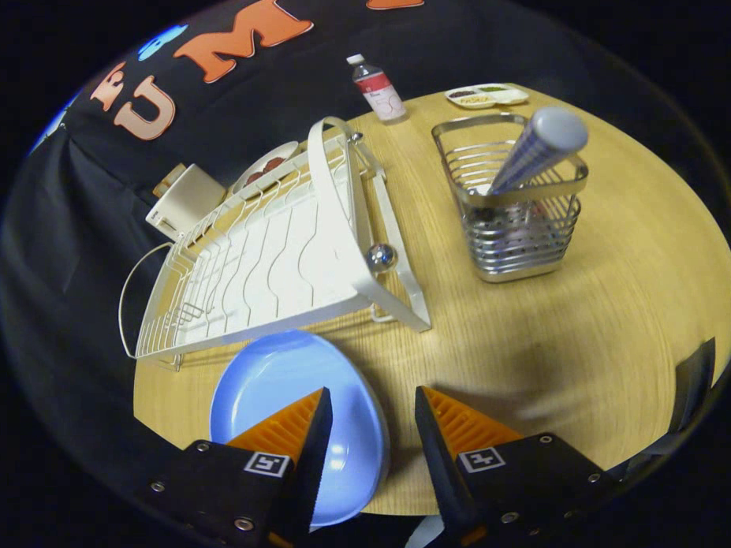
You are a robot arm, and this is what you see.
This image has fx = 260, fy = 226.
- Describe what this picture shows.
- A gripper with orange and black fingers reaches over a round wooden table holding a white dish rack, a blue dish, a metal basket and a bottle, with dark cloth and colourful letters behind.
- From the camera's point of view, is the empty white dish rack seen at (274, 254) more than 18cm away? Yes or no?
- Yes.
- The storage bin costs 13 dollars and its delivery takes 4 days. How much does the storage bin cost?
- The storage bin costs 13 dollars.
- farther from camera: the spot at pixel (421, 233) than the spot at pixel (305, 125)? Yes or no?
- No.
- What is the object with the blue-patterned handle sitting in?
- A silver metal basket
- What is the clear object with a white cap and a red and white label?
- It is a plastic bottle.
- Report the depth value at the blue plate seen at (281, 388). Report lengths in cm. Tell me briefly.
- It's roughly 19.7cm from the lens.
